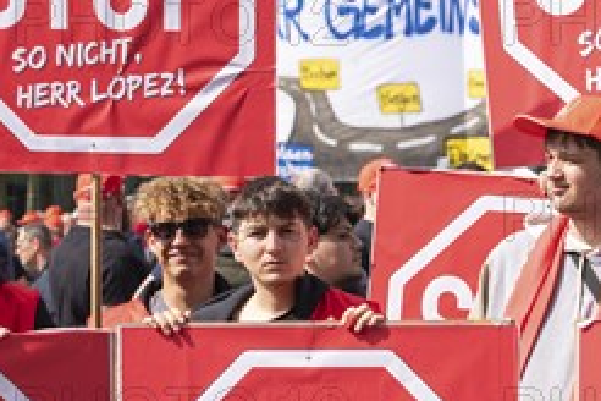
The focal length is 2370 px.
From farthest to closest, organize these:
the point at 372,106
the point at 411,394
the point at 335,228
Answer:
the point at 372,106
the point at 335,228
the point at 411,394

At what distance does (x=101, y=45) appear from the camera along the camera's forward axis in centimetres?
611

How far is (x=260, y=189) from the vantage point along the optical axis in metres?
6.12

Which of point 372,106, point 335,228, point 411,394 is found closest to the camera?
point 411,394

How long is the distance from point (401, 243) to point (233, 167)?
1.68 metres

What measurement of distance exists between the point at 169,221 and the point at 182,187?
128 mm

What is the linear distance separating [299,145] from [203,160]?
10.7m

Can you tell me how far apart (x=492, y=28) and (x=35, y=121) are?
1304mm

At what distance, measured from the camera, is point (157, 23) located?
20.1 ft

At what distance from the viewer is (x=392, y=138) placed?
16243 mm

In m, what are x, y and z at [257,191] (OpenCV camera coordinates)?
(-0.11, -0.02, 6.11)

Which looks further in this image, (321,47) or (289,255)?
(321,47)

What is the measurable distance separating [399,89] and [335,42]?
2.17ft

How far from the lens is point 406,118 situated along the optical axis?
16.2 metres

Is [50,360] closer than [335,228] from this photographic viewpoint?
Yes

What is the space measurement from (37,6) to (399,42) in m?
10.5

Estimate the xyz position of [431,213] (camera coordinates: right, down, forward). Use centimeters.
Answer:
(43, 4, 777)

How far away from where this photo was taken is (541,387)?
567 centimetres

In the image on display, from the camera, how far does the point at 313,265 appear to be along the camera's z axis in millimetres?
8257

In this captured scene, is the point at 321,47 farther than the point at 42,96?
Yes

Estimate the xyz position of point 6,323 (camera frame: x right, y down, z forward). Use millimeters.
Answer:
(-729, 305, 5847)

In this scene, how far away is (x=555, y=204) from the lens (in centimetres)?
567

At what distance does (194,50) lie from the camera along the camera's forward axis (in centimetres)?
617
